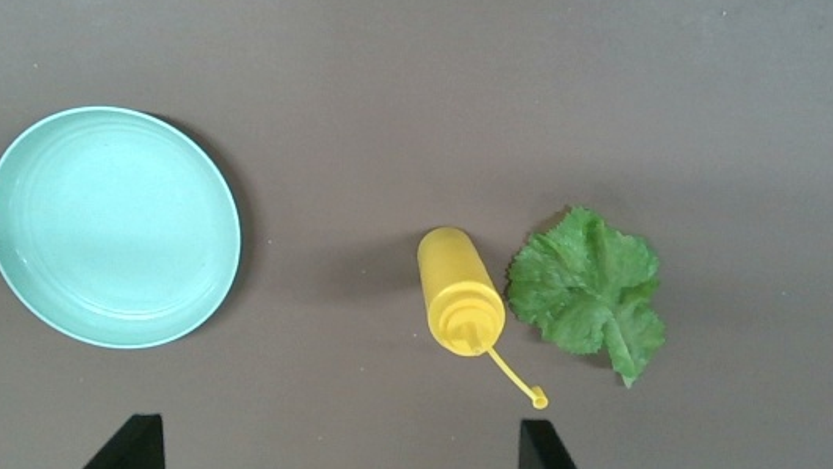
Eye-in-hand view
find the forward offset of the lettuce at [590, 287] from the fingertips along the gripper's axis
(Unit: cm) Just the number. 33.7
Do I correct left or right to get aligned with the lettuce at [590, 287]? right
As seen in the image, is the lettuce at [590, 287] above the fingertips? yes
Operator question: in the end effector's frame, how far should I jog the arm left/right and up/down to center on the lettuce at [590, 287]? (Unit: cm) right 18.4; down 4.4
